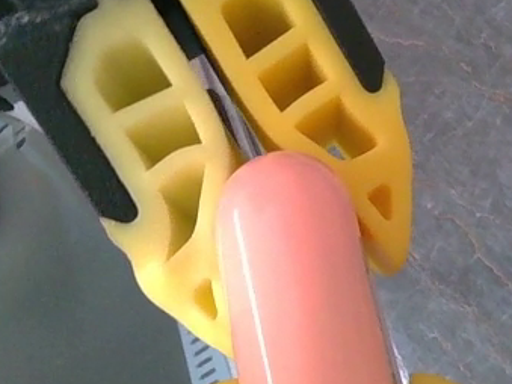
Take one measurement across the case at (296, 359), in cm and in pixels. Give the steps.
Physical size ≈ 2.1 cm
Opposite edges: (237, 374), (387, 337)
Size in pixels = √((387 − 237)² + (374 − 337)²) = 154 px
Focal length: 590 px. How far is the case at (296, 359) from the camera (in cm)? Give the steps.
Depth = focal length × physical size / size in pixels = 590 × 2.1 / 154 = 8.0 cm
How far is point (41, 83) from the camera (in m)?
0.095
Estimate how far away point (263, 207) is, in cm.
8.2
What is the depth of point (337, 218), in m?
0.084
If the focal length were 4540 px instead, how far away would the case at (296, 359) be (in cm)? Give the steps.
Depth = focal length × physical size / size in pixels = 4540 × 2.1 / 154 = 61.9 cm
